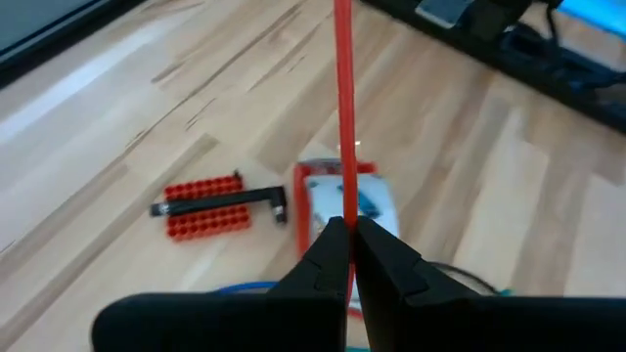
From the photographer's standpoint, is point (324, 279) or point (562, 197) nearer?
point (324, 279)

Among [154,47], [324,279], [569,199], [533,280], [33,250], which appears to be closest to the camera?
[324,279]

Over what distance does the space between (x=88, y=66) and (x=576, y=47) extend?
0.60 m

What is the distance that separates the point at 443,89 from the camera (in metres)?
0.36

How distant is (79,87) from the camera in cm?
31.3

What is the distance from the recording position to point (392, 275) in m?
0.07

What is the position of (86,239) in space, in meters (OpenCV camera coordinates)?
(-0.183, 0.048, 0.250)

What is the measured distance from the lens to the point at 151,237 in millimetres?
256

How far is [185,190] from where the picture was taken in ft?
0.86

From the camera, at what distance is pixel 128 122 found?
301 mm

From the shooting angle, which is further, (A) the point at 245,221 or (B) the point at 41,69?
(B) the point at 41,69

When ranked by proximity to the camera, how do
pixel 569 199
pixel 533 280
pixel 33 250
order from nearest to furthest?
1. pixel 33 250
2. pixel 533 280
3. pixel 569 199

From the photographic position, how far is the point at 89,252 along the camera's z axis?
24.5 cm

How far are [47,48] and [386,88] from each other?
356mm

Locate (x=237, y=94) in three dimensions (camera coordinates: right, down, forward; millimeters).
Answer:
(-82, -89, 330)

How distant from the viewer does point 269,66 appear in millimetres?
352

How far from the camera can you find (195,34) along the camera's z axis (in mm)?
362

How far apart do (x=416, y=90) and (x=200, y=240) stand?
277mm

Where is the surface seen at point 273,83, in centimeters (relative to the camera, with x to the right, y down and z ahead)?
(-4.6, -10.3, 34.2)

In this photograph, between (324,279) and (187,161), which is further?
(187,161)

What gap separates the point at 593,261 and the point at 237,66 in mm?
400

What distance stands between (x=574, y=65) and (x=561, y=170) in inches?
5.55

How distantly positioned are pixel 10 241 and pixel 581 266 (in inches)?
18.97
